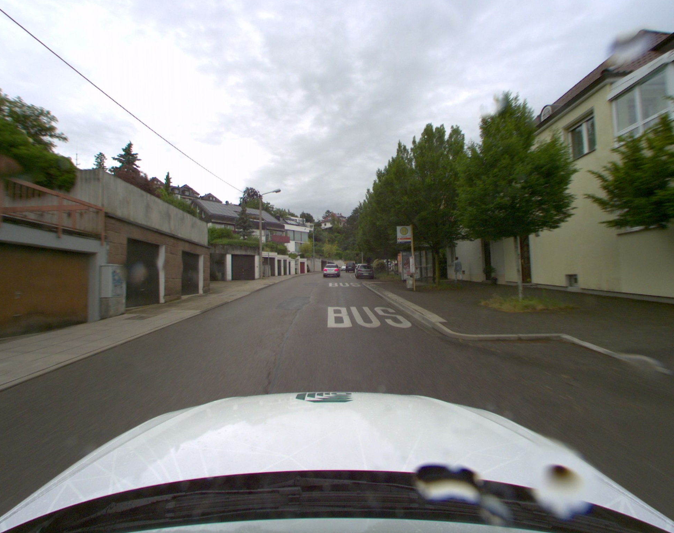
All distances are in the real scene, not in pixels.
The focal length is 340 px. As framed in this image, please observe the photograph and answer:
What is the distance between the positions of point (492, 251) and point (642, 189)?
37.2 ft

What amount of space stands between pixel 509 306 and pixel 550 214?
9.35 ft

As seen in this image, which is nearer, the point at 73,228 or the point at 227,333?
the point at 227,333

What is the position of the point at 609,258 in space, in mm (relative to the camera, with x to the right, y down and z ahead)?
(8886, -274, 11689)

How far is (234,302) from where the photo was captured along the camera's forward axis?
13.6 metres

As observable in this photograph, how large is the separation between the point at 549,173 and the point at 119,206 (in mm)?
13235

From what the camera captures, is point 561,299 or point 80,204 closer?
point 80,204

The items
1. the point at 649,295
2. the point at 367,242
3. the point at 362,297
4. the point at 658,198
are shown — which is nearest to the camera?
the point at 658,198

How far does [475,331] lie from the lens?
24.5 ft

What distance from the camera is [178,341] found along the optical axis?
6.80 meters

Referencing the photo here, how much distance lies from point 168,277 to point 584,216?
16.1 metres

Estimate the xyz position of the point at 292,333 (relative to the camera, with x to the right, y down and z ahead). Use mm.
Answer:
(-1000, 1453, 7410)

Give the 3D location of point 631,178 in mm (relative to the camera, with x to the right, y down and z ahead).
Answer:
(6877, -2044, 8371)

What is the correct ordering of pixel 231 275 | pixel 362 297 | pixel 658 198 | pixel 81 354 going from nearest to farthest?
pixel 81 354 → pixel 658 198 → pixel 362 297 → pixel 231 275

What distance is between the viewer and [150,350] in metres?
6.07

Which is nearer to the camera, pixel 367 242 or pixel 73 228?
pixel 73 228

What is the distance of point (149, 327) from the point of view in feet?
25.9

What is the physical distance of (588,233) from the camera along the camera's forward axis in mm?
12614

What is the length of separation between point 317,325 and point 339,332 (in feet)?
2.82

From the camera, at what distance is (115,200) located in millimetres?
10488

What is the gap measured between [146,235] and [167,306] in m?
2.70

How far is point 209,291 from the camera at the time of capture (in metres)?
17.9

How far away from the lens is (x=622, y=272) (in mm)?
11223
